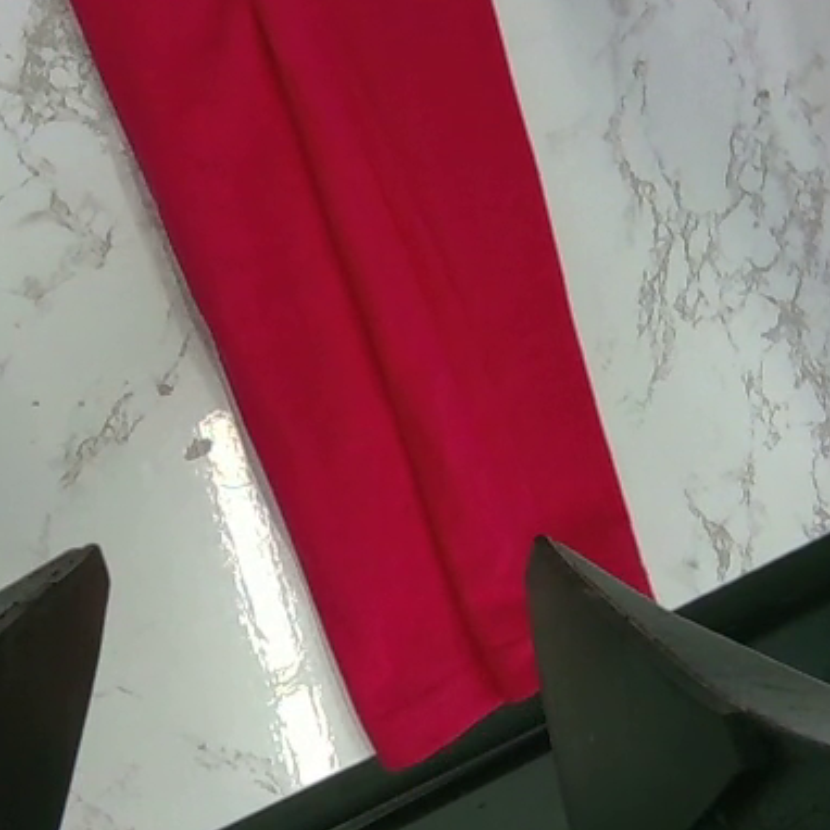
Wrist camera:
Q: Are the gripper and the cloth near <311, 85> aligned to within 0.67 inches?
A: Nope.
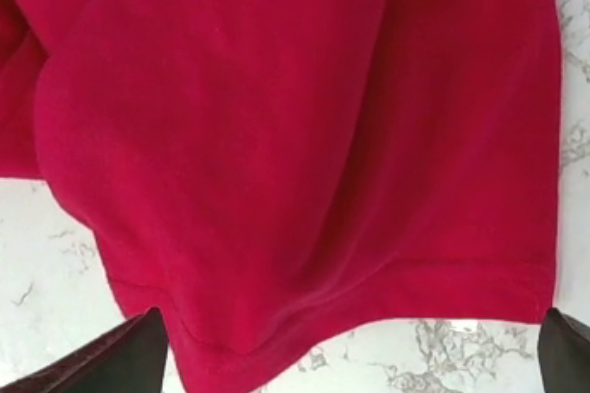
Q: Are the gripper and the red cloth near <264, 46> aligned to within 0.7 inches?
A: Nope.
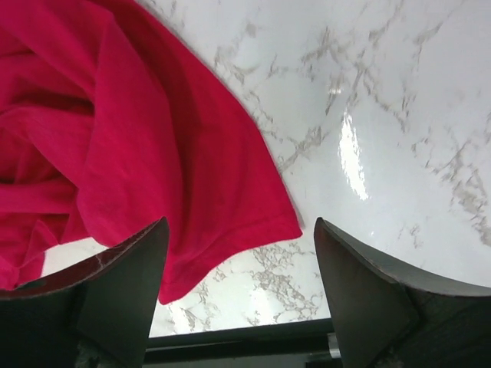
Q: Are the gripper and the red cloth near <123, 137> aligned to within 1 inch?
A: Nope.
